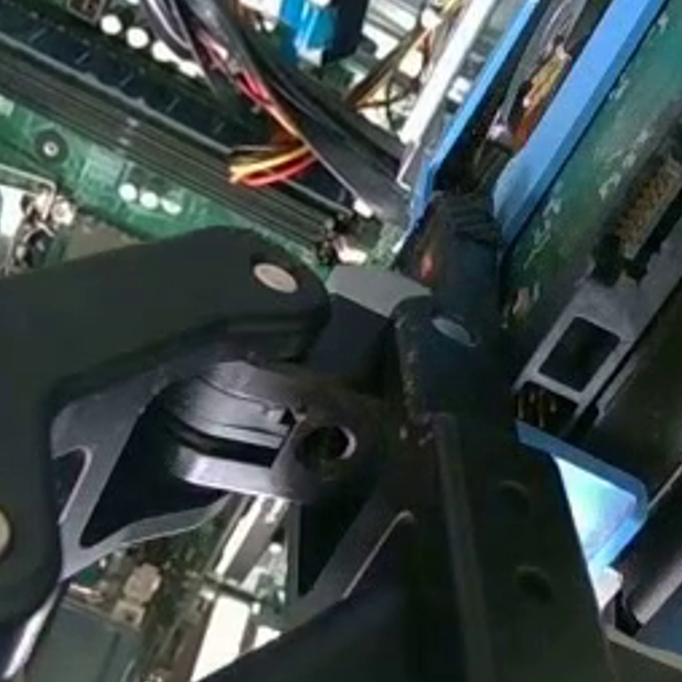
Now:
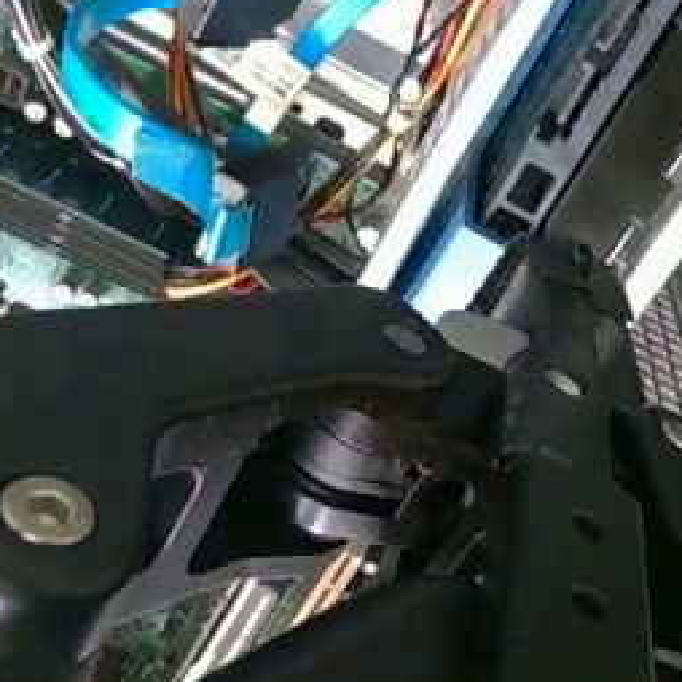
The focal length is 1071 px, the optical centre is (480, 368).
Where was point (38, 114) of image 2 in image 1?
[114, 26]
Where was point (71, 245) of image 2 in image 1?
[136, 147]
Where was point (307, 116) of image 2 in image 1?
hidden
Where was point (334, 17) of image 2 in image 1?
out of view
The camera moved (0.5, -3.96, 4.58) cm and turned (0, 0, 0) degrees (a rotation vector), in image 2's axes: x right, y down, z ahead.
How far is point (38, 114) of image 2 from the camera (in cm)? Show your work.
In image 1: (114, 26)
Lens distortion: small
Corrected for the turn = (114, 26) rotated by (0, 0, 0) degrees = (114, 26)
Parallax in y = 26 - 114 = -88 px
Pixels from centre = 26 - 368 = -342 px
Depth = (focal length * move down - pixels from centre * move ahead) / parallax = (1071 * (-3.96) - (-342) * 4.58) / (-88) = (-4241.16 - (-1566.36)) / (-88) = -2674.8 / (-88) = 30.4 cm
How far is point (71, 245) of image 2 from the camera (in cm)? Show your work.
In image 1: (136, 147)
Lens distortion: small
Corrected for the turn = (136, 147) rotated by (0, 0, 0) degrees = (136, 147)
Parallax in y = 147 - 245 = -98 px
Pixels from centre = 147 - 368 = -221 px
Depth = (focal length * move down - pixels from centre * move ahead) / parallax = (1071 * (-3.96) - (-221) * 4.58) / (-98) = (-4241.16 - (-1012.18)) / (-98) = -3228.98 / (-98) = 32.9 cm
